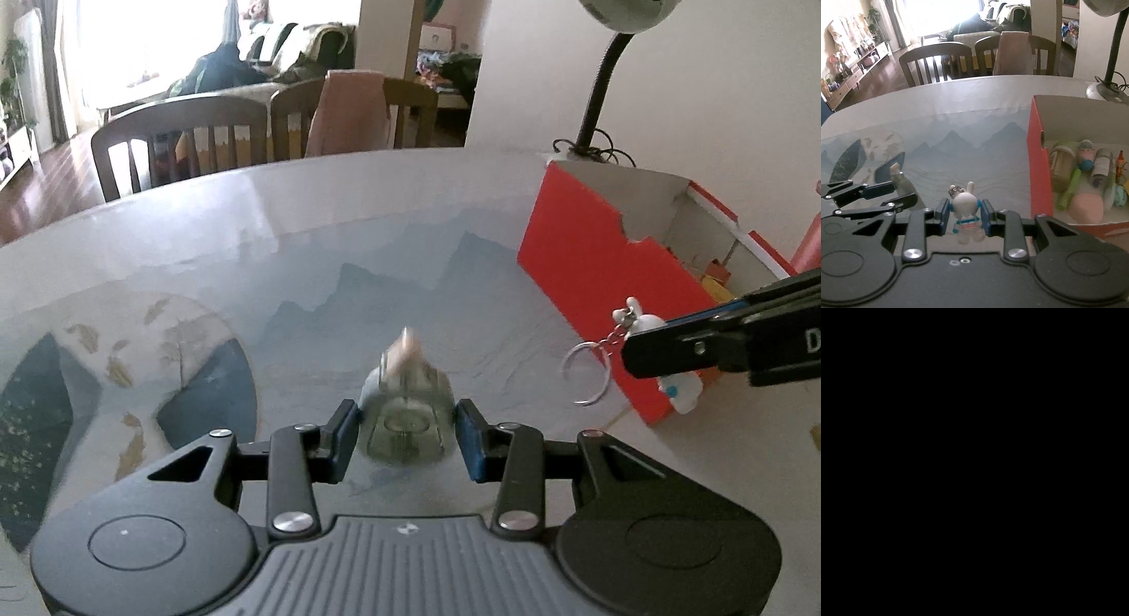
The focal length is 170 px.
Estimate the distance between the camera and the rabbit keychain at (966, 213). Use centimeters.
13.1 cm

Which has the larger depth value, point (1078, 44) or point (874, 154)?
point (1078, 44)

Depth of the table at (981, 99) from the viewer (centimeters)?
44.8 cm

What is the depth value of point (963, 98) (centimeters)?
46.2 cm

